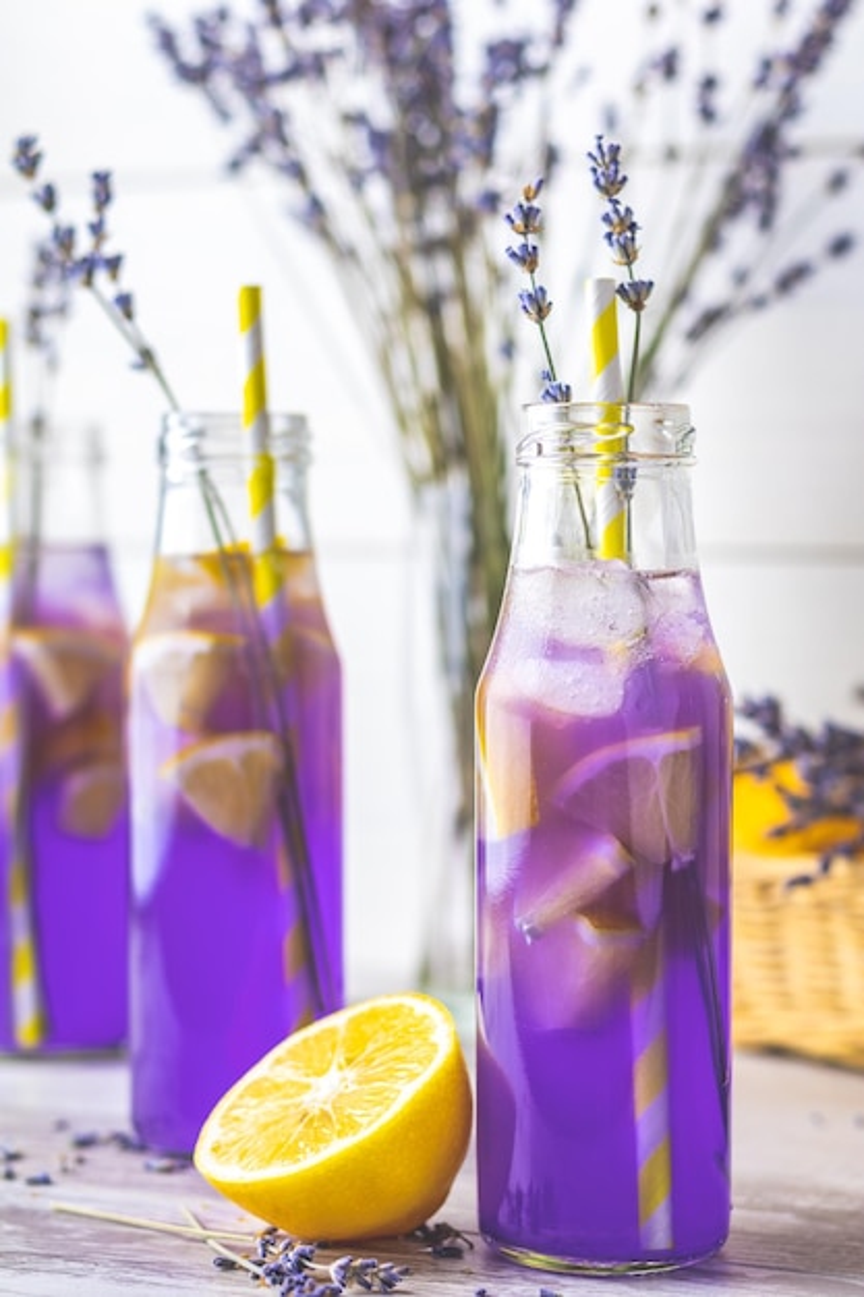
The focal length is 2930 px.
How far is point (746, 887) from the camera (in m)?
0.77
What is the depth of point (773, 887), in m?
0.77
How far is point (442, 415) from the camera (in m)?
0.83
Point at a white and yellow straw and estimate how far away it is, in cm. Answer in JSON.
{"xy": [653, 952], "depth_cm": 58.2}
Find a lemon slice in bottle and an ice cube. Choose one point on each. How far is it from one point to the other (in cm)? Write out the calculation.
Lemon slice in bottle: at (639, 794), depth ≈ 58.1 cm
Ice cube: at (583, 603), depth ≈ 58.9 cm
Difference in the image plane ≈ 3.9 cm
Depth difference = 58.9 - 58.1 = 0.8 cm
Straight-line distance = √(difference in the image plane² + depth difference²) = √(3.9² + 0.8²) = 4.0 cm
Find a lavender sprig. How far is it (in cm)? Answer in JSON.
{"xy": [88, 255], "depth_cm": 65.7}
